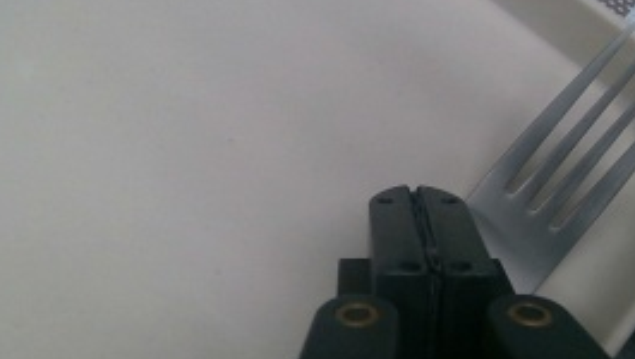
Point column 391, row 27 from point column 466, row 135, distance (cm)?

roughly 3.3 centimeters

Relative to the camera, is point column 470, row 295 nearer than point column 214, row 104?

yes

Seen from the camera, which is farther off, point column 513, row 230 or point column 382, row 123?

point column 382, row 123

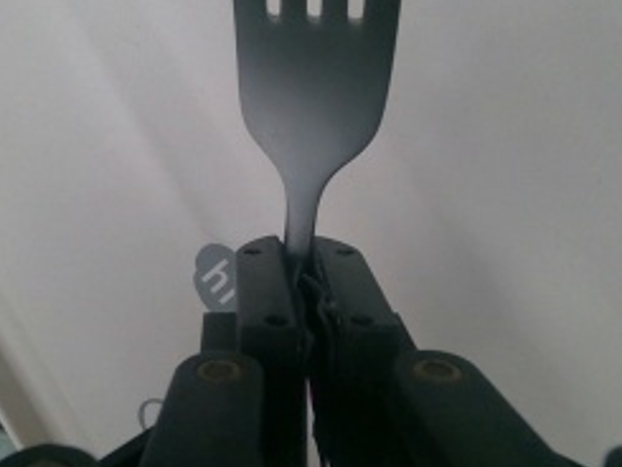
Point column 222, row 133 from point column 602, row 285, distance (cm)?

roughly 11.5 centimeters

Relative to the camera, is point column 351, row 97 nearer than point column 511, row 234?

yes

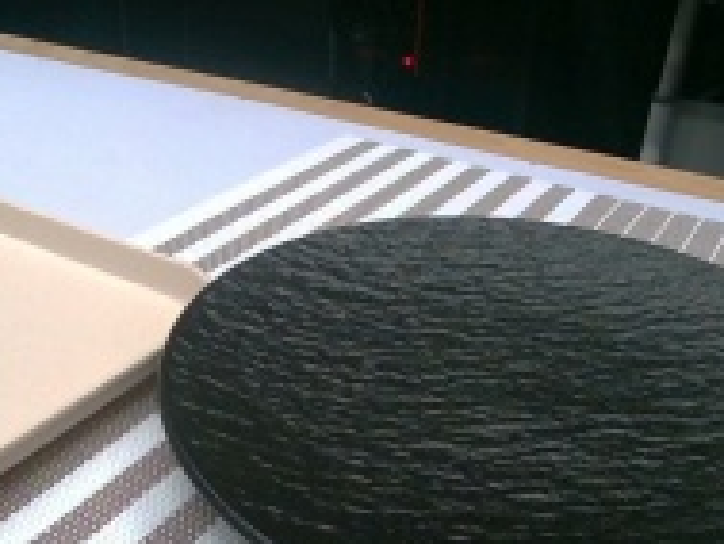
Point column 273, row 304 from point column 687, row 316, distance (cm)?

roughly 13.9 centimeters

Relative to the camera, is point column 13, row 189 nearer than point column 273, row 304?

no

